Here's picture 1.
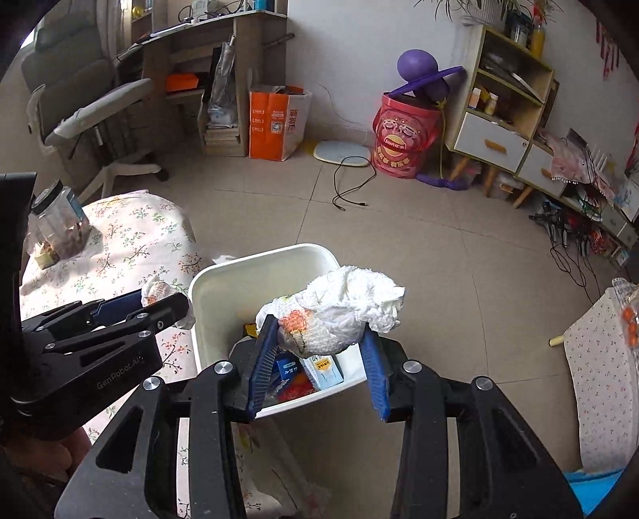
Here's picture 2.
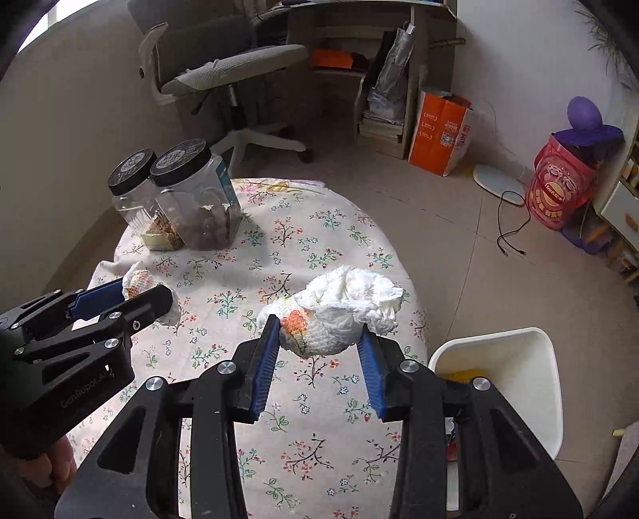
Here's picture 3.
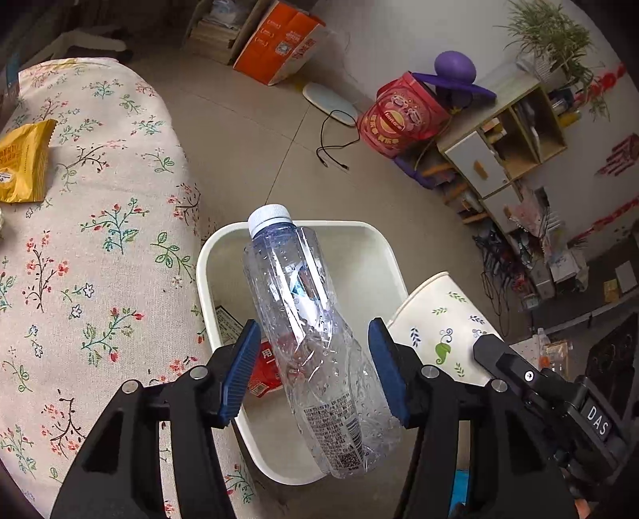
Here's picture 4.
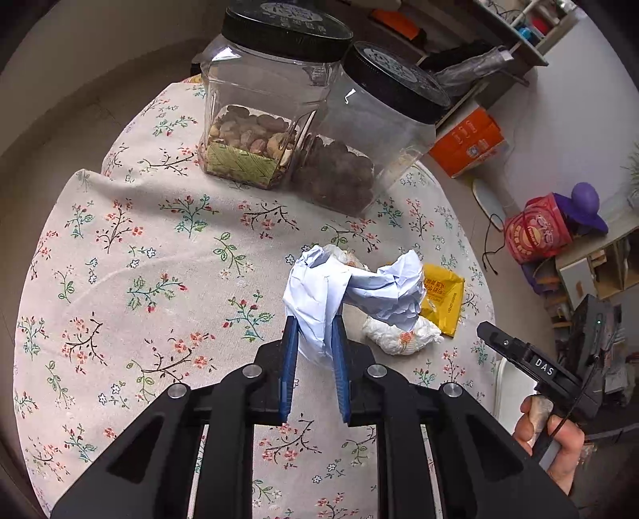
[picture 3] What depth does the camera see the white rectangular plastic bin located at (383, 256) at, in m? About 0.290 m.
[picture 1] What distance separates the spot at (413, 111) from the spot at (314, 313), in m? About 0.986 m.
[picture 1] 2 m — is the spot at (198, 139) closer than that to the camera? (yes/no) Yes.
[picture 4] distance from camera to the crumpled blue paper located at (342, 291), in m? About 0.119 m.
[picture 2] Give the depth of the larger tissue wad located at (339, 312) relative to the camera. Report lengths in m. About 0.101 m.
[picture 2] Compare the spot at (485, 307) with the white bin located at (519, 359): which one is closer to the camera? The white bin located at (519, 359).
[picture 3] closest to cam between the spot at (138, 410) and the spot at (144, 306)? The spot at (138, 410).
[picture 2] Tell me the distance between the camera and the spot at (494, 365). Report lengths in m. About 0.325 m.
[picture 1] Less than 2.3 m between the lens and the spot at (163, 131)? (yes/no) Yes.
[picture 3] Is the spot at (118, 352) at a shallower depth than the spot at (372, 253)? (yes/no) Yes.
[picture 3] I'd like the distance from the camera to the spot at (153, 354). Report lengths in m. About 0.128 m.
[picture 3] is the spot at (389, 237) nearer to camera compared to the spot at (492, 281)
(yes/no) Yes.
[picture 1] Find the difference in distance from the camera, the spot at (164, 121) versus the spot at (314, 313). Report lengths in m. About 0.958 m.
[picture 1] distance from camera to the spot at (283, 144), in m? About 1.005 m.
